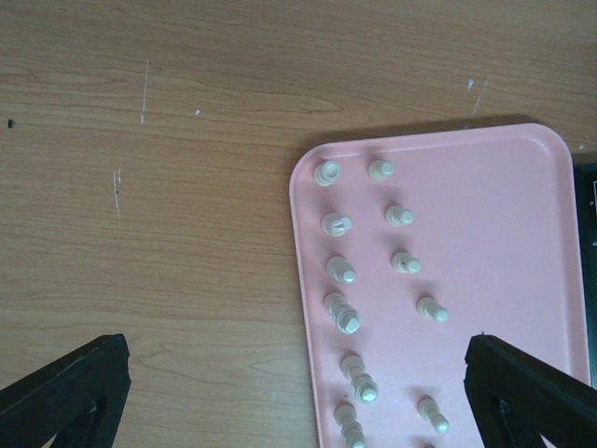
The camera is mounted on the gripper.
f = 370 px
> How far must the jaws travel forward to reach the level of the pink tray at (492,237)?
~18.6 cm
> Gripper needs to go left or right to reach the pink tray at (492,237)?
Right
